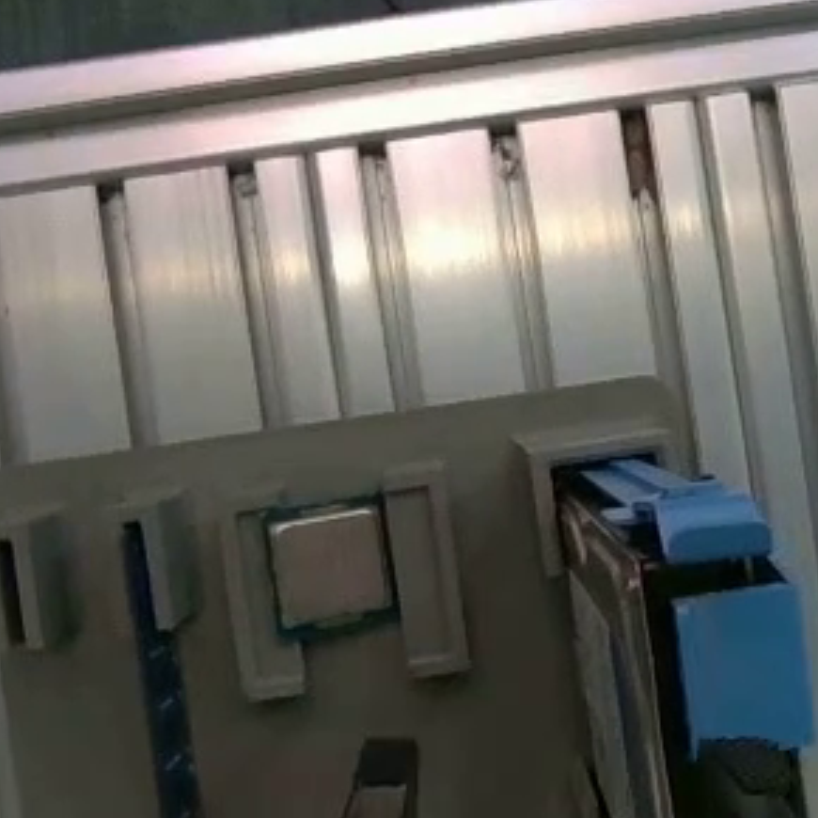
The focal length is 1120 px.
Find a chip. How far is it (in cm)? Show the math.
Location: (334, 565)
Edges: (320, 510), (339, 624)
Span in the image = √((339 - 320)² + (624 - 510)²) = 116 px
True span ≈ 3.3 cm
Distance from the camera = focal length · true span / span in the image = 1120 · 3.3 / 116 = 31.9 cm
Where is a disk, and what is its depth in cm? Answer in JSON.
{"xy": [723, 652], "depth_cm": 17.8}
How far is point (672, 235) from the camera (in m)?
0.340
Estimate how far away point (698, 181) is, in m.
0.341
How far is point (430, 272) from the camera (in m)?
0.339
